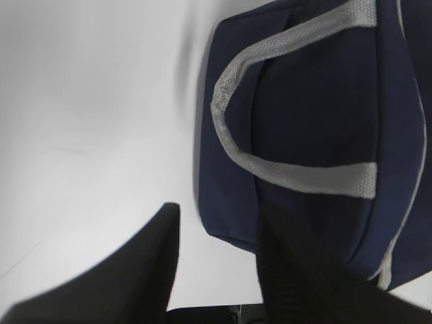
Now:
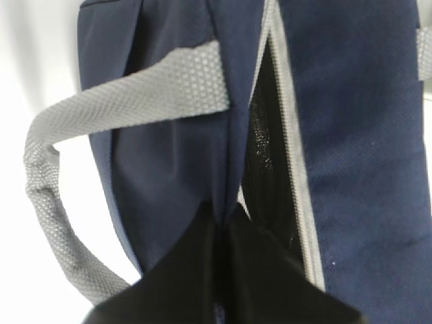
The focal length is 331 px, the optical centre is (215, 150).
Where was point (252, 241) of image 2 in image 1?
on the gripper
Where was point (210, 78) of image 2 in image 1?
out of view
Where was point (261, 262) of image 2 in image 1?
on the gripper
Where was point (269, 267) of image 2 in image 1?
on the gripper
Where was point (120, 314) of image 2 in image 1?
on the gripper
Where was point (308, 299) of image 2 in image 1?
on the gripper
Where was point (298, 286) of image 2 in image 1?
on the gripper
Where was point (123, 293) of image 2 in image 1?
on the gripper
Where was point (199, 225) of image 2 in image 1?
on the gripper
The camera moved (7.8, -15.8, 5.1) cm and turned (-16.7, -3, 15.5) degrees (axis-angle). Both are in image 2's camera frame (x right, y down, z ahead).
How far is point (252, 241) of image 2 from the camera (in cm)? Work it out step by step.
Same point in image 1: it moves with the camera, so can't triangulate
Depth by eye ≈ 8.9 cm
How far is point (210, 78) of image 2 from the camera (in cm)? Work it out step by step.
Same point in image 1: out of view, so can't triangulate
Depth by eye ≈ 9.2 cm
